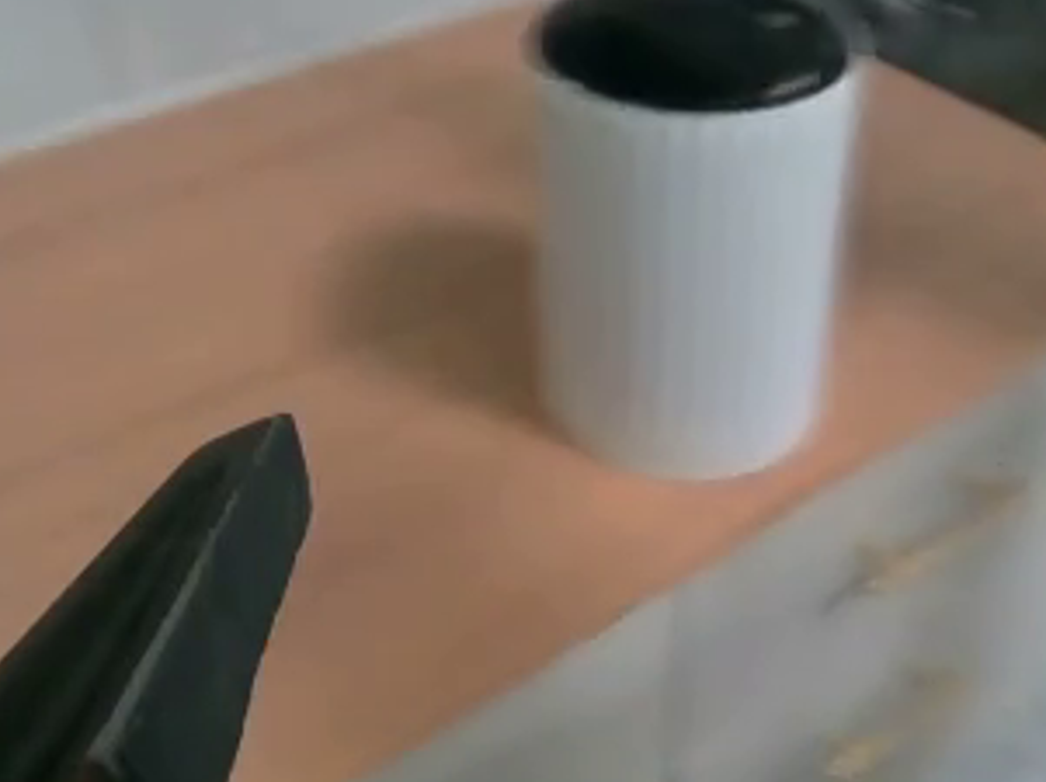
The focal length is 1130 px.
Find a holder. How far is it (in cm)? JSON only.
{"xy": [696, 210], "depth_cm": 46.6}
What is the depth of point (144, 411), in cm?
60.5
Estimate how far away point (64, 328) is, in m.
0.654
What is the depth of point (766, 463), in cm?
58.0
